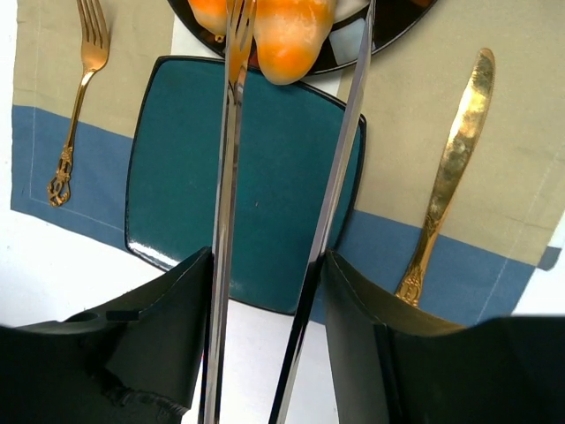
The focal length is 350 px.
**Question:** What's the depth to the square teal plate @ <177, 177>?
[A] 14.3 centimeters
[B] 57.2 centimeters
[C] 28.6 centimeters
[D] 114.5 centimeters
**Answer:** C

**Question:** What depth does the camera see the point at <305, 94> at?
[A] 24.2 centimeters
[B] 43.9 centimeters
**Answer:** A

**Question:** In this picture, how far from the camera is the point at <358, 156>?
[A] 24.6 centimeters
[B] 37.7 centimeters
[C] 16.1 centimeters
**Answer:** A

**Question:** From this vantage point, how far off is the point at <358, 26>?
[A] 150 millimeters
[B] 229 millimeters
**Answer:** B

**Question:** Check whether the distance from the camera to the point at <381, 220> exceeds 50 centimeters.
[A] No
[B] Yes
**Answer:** A

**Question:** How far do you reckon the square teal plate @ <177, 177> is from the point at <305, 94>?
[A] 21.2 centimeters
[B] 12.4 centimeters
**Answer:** B

